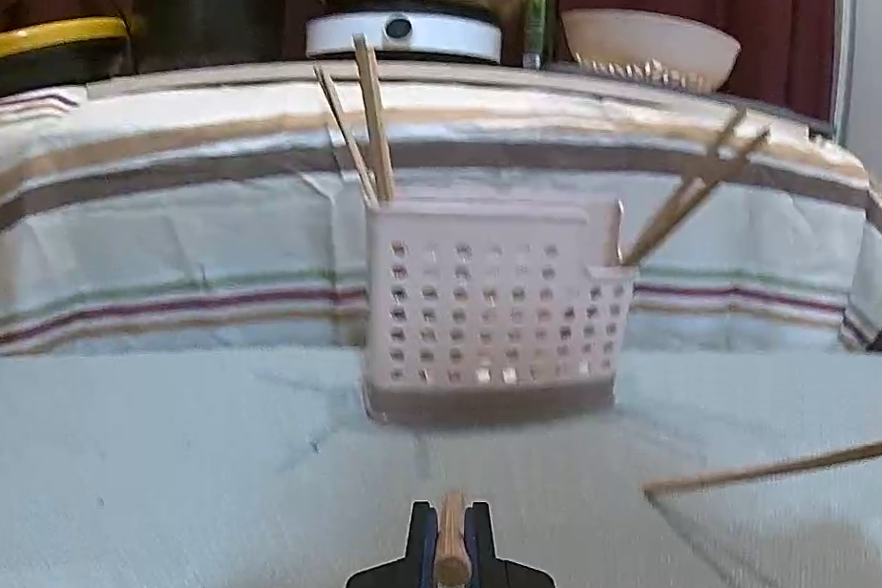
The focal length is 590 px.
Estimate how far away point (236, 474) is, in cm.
33.2
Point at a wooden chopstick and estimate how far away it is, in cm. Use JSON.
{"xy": [707, 482], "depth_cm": 34.6}
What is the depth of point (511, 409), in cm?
41.1
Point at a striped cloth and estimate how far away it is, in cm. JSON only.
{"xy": [156, 210], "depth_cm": 51.7}
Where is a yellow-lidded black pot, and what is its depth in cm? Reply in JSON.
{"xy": [71, 51], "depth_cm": 55.7}
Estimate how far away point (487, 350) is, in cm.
39.0
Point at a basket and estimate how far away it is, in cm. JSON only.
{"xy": [500, 301], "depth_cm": 37.4}
